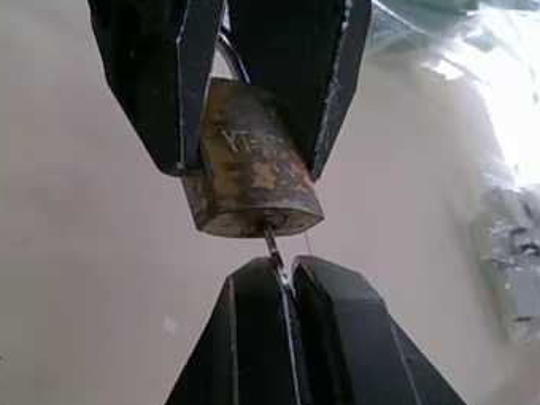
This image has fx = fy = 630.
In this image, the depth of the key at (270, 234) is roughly 10 cm.
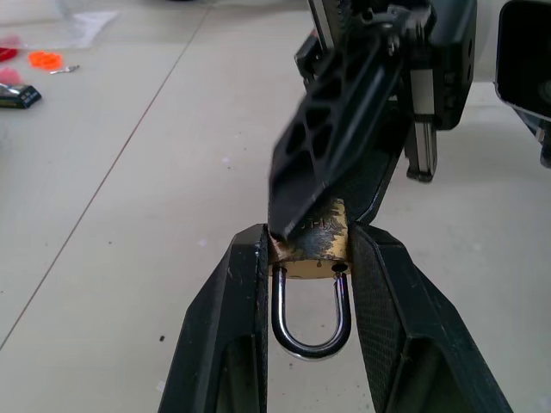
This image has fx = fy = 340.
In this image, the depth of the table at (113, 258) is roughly 23 cm.
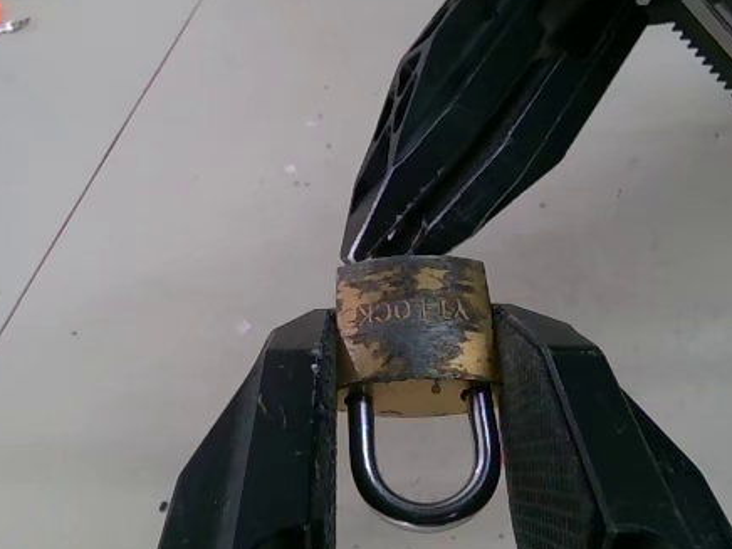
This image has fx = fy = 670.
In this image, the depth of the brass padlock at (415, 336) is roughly 9 cm.
